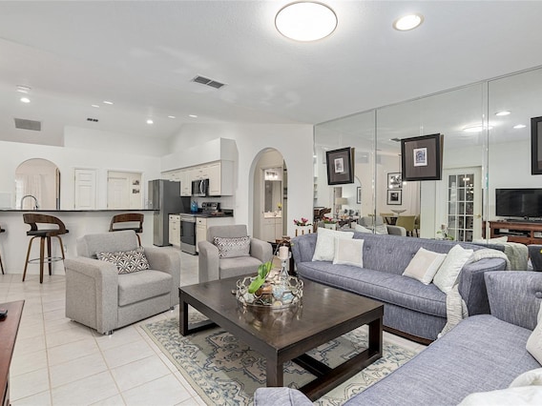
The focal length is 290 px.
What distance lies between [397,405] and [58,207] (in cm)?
986

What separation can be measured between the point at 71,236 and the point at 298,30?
15.0 feet

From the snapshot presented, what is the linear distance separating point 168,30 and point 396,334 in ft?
10.9

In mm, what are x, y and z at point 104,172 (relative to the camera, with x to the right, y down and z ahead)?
(-4705, -877, 8533)

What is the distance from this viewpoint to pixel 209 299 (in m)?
2.40

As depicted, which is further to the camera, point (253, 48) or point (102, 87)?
point (102, 87)

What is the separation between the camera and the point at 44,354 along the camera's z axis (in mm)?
2436

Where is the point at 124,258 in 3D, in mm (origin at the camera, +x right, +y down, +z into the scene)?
(-1551, 594, 3190)

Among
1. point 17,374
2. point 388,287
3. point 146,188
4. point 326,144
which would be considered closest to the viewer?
point 17,374

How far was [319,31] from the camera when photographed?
212 centimetres

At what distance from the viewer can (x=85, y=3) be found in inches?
82.5

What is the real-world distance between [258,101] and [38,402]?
3623 millimetres

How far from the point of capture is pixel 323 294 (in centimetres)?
254

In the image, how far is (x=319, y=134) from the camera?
16.7 ft

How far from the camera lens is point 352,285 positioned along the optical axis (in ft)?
10.0

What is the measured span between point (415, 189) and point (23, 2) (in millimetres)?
4155

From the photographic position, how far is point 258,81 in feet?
11.0

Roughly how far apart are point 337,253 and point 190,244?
423 centimetres

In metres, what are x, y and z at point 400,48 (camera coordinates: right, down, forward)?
(1.11, -1.33, 2.48)

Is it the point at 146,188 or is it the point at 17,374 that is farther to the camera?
the point at 146,188

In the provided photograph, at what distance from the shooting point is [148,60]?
293 centimetres

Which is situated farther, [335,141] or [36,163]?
[36,163]

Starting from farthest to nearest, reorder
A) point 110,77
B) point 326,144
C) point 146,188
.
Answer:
point 146,188 > point 326,144 > point 110,77
